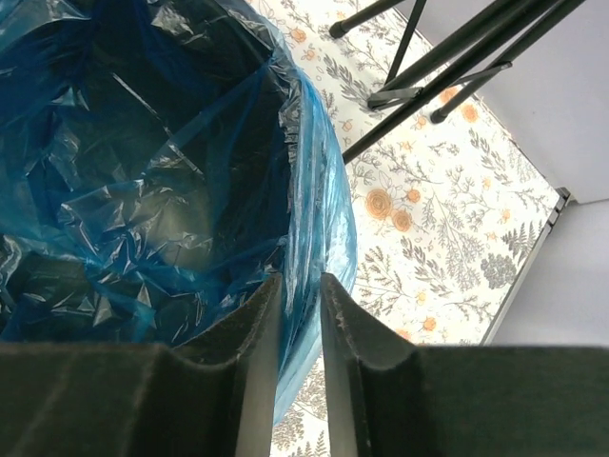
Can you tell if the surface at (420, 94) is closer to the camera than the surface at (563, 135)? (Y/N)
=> Y
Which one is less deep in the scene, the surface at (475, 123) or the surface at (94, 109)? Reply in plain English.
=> From the camera's viewpoint, the closer of the surface at (475, 123) and the surface at (94, 109) is the surface at (94, 109).
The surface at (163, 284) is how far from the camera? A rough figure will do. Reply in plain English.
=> From the viewpoint of this photo, the surface at (163, 284) is 25cm away.
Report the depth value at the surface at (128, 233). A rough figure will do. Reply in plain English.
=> The camera is separated from the surface at (128, 233) by 23cm.
